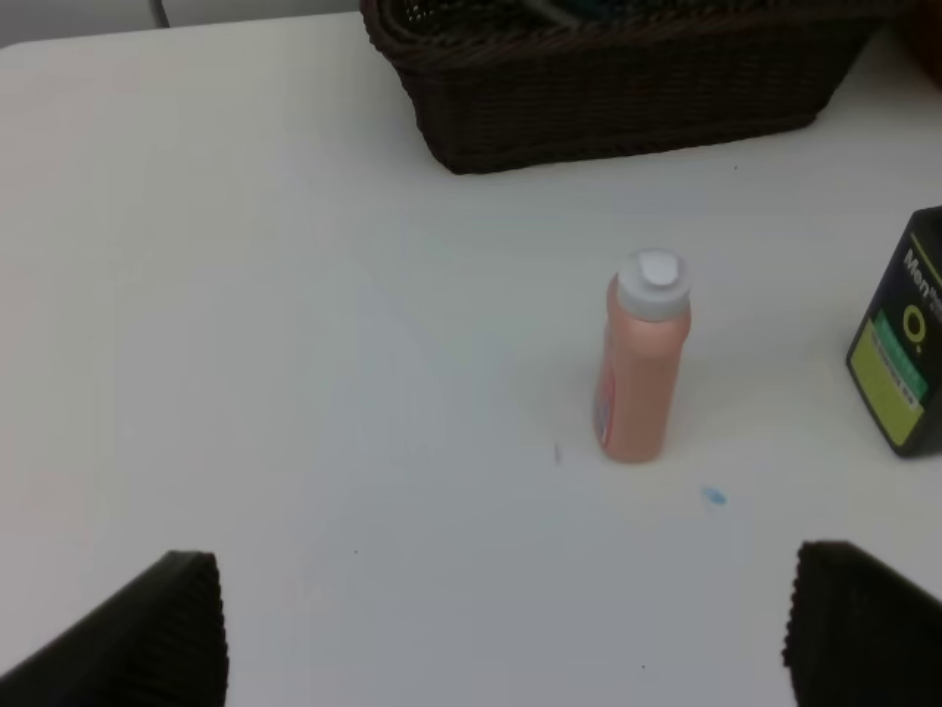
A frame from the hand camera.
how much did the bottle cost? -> can't tell from the photo
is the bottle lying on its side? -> no, it's standing upright.
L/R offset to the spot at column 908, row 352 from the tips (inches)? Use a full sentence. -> The left-right offset of the spot at column 908, row 352 with respect to the end effector is 7.2 in right.
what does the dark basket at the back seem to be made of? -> woven wicker or something like it
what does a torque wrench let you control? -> it lets you control how tightly a bolt or nut gets turned.
